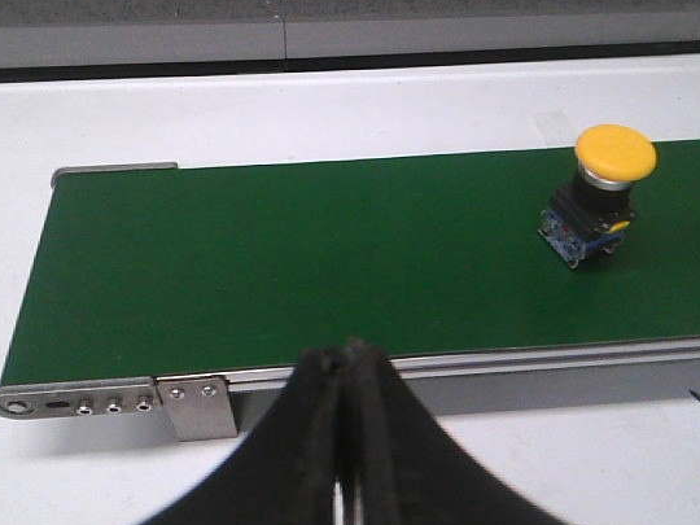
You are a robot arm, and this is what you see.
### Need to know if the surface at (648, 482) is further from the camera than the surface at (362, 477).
Yes.

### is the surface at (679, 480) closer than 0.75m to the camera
Yes.

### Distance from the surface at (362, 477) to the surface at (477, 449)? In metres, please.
About 0.303m.

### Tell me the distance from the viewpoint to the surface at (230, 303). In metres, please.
About 0.348m.

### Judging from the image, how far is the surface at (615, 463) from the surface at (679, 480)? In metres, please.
About 0.035m.

